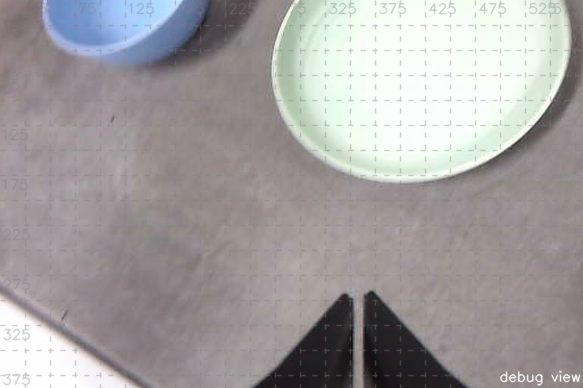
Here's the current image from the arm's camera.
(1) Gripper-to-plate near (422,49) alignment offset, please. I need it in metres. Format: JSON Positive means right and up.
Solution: {"right_m": 0.048, "up_m": 0.034}
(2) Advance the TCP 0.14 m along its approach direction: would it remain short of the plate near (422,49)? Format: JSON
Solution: {"answer": true}
